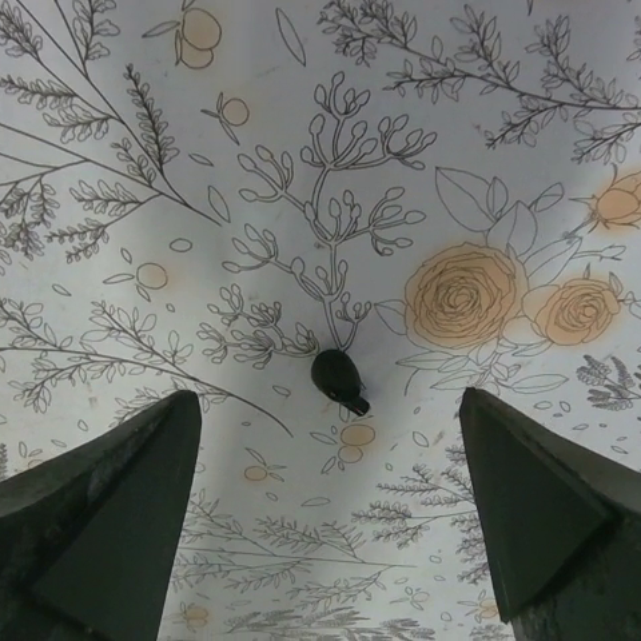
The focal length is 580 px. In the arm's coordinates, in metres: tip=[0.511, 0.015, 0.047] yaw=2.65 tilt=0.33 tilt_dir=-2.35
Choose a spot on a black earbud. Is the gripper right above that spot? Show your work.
Black earbud: at (338, 378)
Going straight down, the gripper lands at: (318, 314)
Gap right in the picture ~ 0.005 m
Gap up in the picture ~ -0.020 m
Picture right, in the arm's axes = (cos(yaw), sin(yaw)) = (cos(2.65), sin(2.65)) = (-0.882, 0.472)
Picture up, in the arm's axes = (-sin(yaw), cos(yaw)) = (-0.472, -0.882)
Move = gap right * picture right + gap up * picture up = 0.005 * (-0.882, 0.472) + (-0.020) * (-0.472, -0.882) = (0.005, 0.020) m
Target = tip + move = (0.511, 0.015) + (0.005, 0.020) = (0.516, 0.035) m
Length of the move = sqrt(0.005**2 + 0.020**2) = 0.021 m
Lined up (within 0.02 m)? 0.021 >= 0.02, so no
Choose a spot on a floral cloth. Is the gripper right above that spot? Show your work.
Floral cloth: at (28, 200)
Going straight down, the gripper lands at: (318, 314)
Gap right in the picture ~ -0.078 m
Gap up in the picture ~ 0.042 m
Picture right, in the arm's axes = (cos(yaw), sin(yaw)) = (cos(2.65), sin(2.65)) = (-0.882, 0.472)
Picture up, in the arm's axes = (-sin(yaw), cos(yaw)) = (-0.472, -0.882)
Move = gap right * picture right + gap up * picture up = -0.078 * (-0.882, 0.472) + 0.042 * (-0.472, -0.882) = (0.049, -0.074) m
Target = tip + move = (0.511, 0.015) + (0.049, -0.074) = (0.560, -0.059) m
Length of the move = sqrt(0.049**2 + (-0.074)**2) = 0.089 m
Lined up (within 0.02 m)? 0.089 >= 0.02, so no
